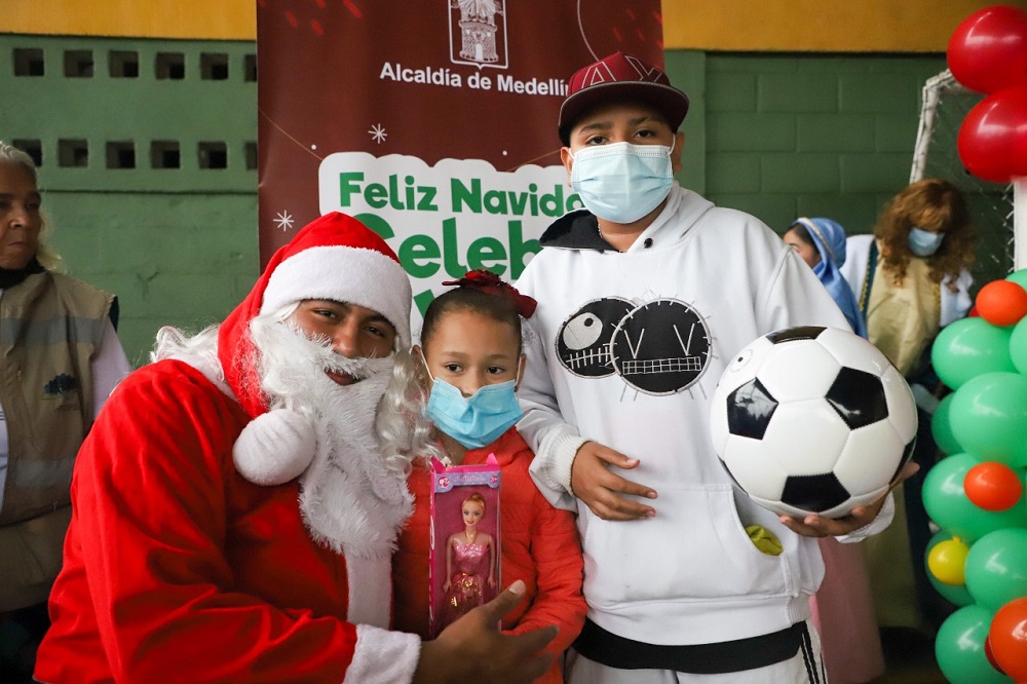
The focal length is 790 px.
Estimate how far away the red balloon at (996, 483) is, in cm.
246.1
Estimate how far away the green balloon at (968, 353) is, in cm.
263.9
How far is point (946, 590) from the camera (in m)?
2.88
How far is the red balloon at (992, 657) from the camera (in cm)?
248.0
